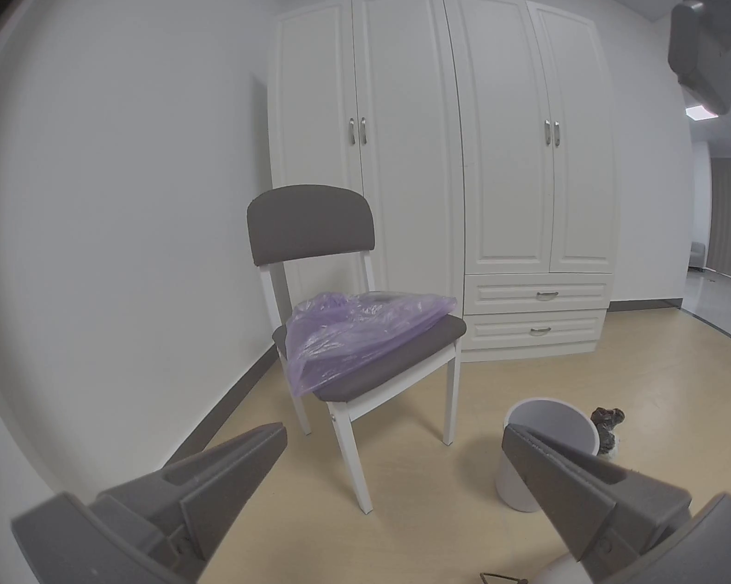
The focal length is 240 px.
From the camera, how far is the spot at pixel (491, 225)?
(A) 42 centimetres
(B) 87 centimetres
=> (B)
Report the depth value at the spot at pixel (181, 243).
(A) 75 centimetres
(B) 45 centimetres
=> (A)
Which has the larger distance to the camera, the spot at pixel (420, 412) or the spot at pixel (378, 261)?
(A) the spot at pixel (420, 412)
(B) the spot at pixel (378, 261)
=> (B)
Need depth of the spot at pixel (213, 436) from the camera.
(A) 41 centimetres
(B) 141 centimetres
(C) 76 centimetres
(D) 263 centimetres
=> (C)
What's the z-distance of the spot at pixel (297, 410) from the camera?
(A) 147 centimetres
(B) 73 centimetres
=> (B)
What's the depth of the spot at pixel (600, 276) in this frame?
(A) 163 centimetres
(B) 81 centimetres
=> (B)
